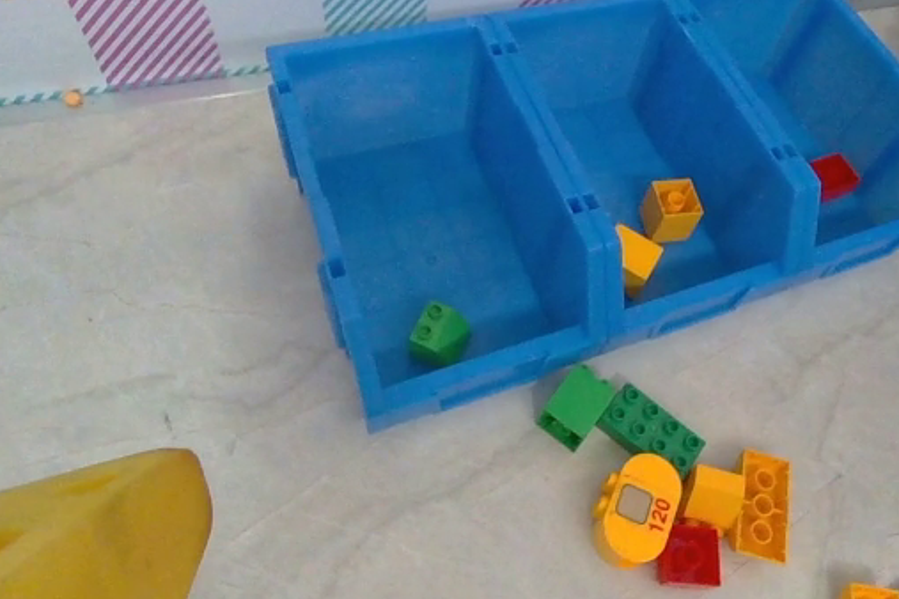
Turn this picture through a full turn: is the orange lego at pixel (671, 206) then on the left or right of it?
right
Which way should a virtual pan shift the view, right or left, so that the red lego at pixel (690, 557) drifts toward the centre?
right
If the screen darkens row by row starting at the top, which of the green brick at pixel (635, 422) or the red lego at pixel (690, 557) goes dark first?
the green brick
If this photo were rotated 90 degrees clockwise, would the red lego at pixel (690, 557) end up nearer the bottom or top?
bottom
